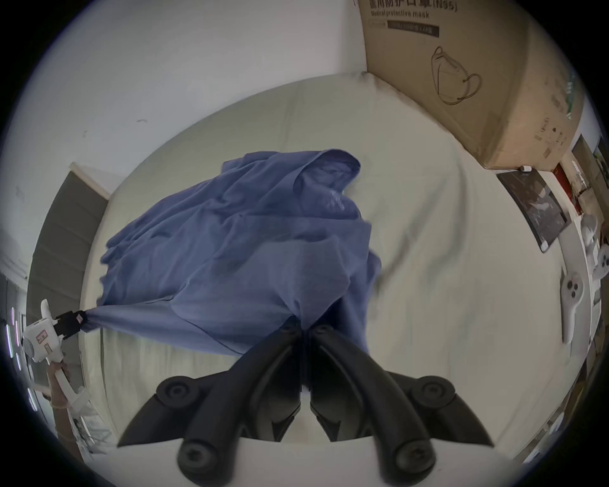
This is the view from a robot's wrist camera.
- Depth reading at the surface at 440,114?
- approximately 24.1 centimetres
- How far does the camera sit from the surface at 229,113?
- approximately 44.7 centimetres
- Does the surface at 213,155 or the surface at 153,169 sit farther from the camera?
- the surface at 153,169
- The surface at 197,105 vs the surface at 217,168: how much deeper into the scene is the first?
- approximately 16.6 centimetres
- Camera-to-surface at 223,102 range?
- approximately 50.1 centimetres
- need distance the surface at 217,168 to the surface at 229,113
- approximately 30.9 centimetres
- Taking depth into account, what's the distance between the surface at 440,114 and the surface at 153,169?
- approximately 83.1 centimetres
